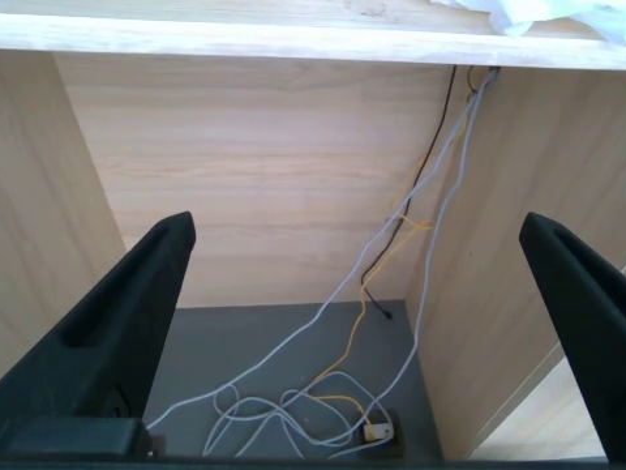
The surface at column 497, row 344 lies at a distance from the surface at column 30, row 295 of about 29 inches.
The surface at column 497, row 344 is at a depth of 29 inches.
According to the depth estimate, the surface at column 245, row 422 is 40 inches from the camera.
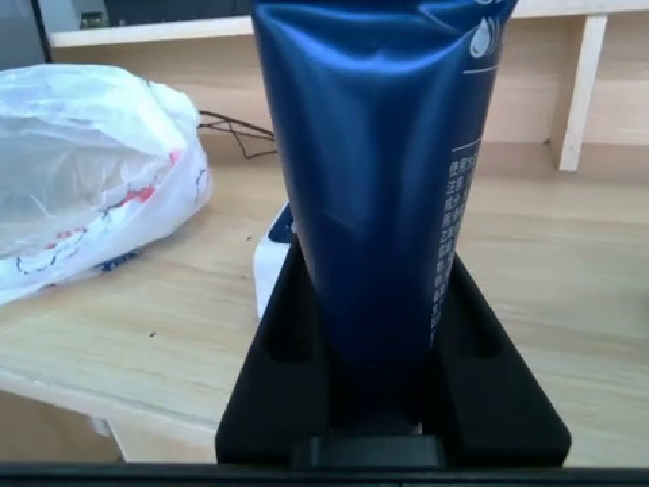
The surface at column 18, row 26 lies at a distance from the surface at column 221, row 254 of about 20 inches.
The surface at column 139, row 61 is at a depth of 28 inches.
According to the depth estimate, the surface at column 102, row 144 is 21 inches from the camera.
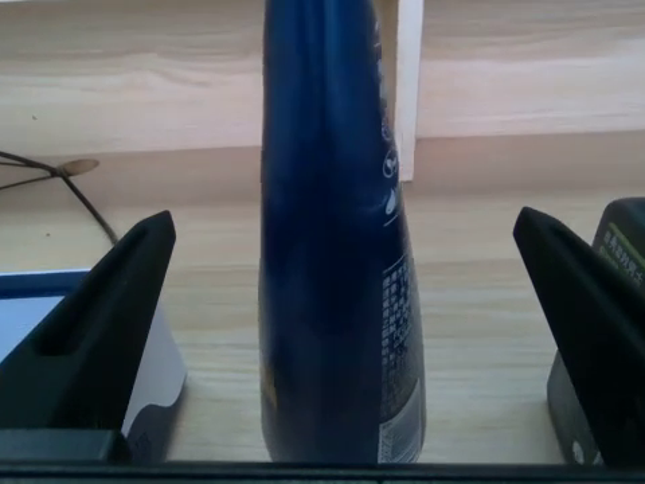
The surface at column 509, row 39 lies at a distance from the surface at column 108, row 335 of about 18 inches.
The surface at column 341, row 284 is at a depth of 3 inches.
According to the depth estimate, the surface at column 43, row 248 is 13 inches from the camera.
